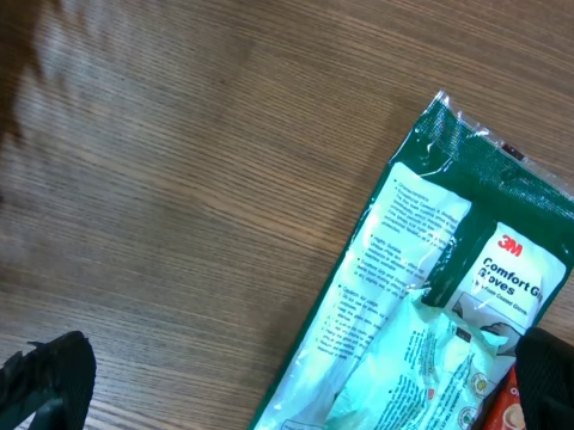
Question: Estimate the camera's range to the spot at pixel 432,115. Use centimetres. Roughly is fine. Answer in a sentence.
Answer: I'd estimate 22 cm.

Question: Estimate the camera's range to the spot at pixel 447,155. Use centimetres. Roughly is fine. Answer in a sentence.
Answer: I'd estimate 22 cm.

Question: Estimate the camera's range to the spot at pixel 542,146. Use centimetres. Roughly is fine. Answer in a sentence.
Answer: I'd estimate 24 cm.

Question: Estimate the camera's range to the spot at pixel 281,331. Use centimetres. Roughly is fine. Answer in a sentence.
Answer: I'd estimate 23 cm.

Question: Estimate the camera's range to the spot at pixel 482,319. Use centimetres. Roughly is fine. Answer in a sentence.
Answer: I'd estimate 23 cm.

